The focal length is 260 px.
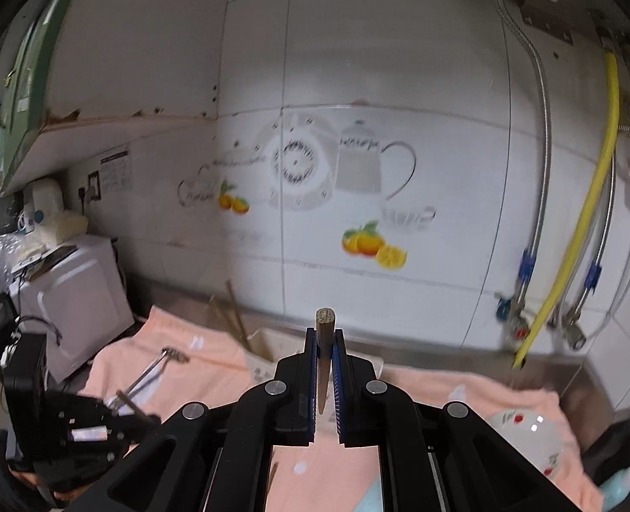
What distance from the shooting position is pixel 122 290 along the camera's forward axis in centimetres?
53.5

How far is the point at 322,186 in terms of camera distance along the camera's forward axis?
1.238ft

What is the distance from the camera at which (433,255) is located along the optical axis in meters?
0.359

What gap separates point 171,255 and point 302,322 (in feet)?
1.092

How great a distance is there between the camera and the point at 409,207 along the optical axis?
348 mm

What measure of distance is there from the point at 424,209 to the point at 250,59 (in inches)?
14.25

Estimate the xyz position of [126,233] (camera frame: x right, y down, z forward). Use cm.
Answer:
(-50.3, -6.7, 57.4)

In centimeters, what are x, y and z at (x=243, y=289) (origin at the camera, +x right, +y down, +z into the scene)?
(-13.9, 6.4, 49.7)

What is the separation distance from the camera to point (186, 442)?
0.167ft

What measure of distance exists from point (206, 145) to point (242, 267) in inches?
9.19

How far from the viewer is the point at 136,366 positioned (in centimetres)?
43.0

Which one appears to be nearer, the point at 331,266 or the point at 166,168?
the point at 331,266

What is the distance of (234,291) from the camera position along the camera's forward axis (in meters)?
0.507

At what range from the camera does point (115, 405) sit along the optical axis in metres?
0.338

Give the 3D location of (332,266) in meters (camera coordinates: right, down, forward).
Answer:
(0.028, 0.017, 0.419)

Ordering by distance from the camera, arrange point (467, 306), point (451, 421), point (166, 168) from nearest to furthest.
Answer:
1. point (451, 421)
2. point (467, 306)
3. point (166, 168)

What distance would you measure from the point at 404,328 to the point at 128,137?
2.341 ft

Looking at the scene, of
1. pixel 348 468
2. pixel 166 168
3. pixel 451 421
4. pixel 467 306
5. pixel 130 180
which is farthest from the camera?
pixel 130 180

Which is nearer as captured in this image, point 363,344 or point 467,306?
point 467,306

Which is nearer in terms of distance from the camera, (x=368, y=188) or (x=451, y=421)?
(x=451, y=421)

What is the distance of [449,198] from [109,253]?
0.689m

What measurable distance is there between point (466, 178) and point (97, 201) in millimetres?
903

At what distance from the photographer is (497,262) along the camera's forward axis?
327 millimetres
